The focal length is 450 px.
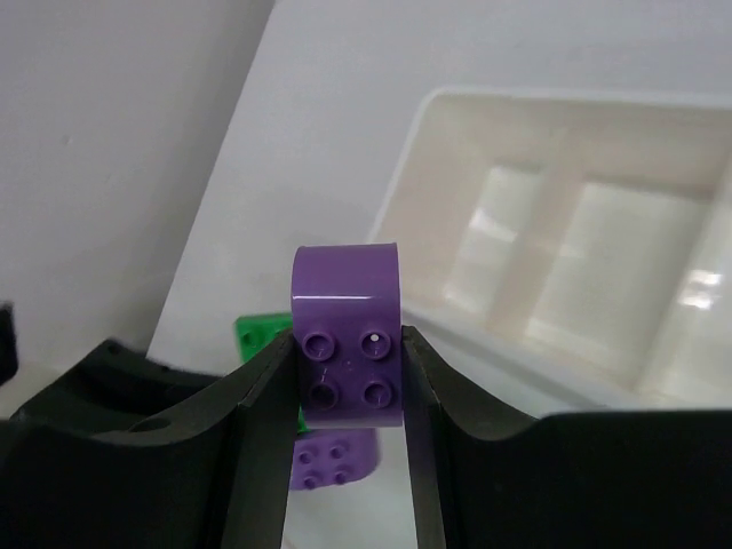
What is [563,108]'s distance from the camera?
0.243m

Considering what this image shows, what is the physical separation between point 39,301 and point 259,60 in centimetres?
45.2

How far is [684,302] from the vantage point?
0.846ft

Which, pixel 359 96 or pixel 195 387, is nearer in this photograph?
pixel 195 387

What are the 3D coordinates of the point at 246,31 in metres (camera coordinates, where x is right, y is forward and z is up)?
(-0.188, 0.691, 0.380)

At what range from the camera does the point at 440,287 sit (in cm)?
36.0

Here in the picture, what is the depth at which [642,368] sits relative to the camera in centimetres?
26.5

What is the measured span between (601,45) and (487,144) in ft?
0.355

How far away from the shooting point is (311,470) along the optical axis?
0.678 ft

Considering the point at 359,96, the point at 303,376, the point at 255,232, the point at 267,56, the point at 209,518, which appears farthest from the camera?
the point at 267,56

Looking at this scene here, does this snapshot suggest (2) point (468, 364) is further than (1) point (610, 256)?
Yes

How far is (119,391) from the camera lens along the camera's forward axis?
24.4cm

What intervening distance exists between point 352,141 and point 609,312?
0.303m

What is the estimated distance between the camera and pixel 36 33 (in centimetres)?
52.5

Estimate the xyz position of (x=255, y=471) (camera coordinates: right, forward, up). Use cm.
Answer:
(-2.1, 8.4, -3.6)

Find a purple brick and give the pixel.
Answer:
(347, 309)

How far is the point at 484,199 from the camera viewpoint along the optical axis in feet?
1.173
